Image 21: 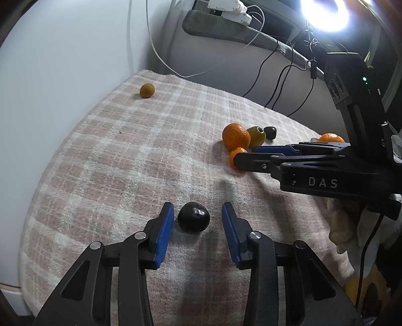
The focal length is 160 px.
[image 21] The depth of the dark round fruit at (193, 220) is 4.3 inches.
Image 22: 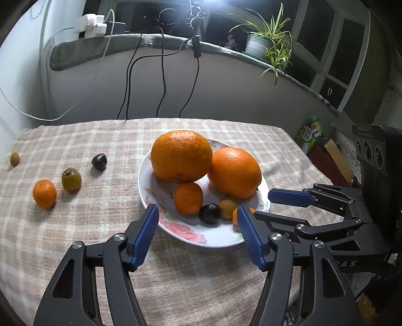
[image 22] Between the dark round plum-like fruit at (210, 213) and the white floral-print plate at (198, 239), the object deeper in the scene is the dark round plum-like fruit.
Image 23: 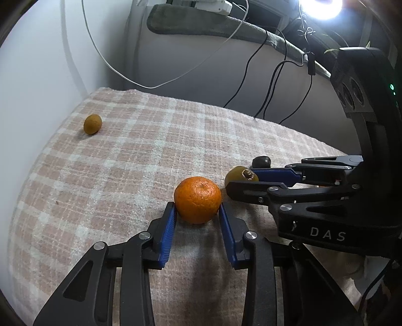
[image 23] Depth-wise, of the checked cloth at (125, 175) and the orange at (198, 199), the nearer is the orange.
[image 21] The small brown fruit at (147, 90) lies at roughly 8.9 inches from the camera.
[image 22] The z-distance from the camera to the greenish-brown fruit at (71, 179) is 6.0 inches.
